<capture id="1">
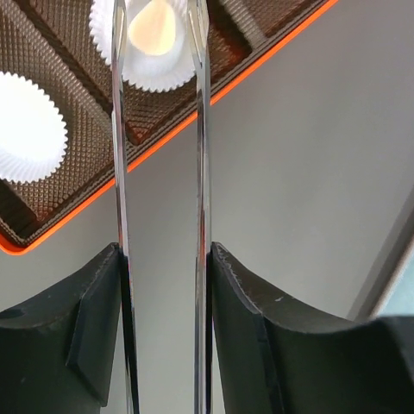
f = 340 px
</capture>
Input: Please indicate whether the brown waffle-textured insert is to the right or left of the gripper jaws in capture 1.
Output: left
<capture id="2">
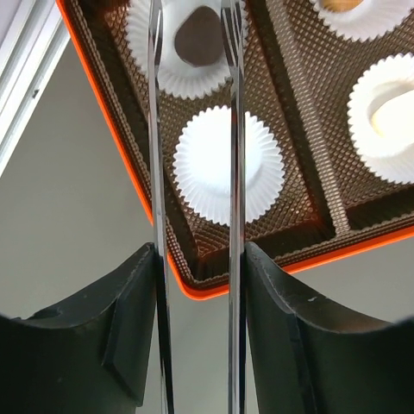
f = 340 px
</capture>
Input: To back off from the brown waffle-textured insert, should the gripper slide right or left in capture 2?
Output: left
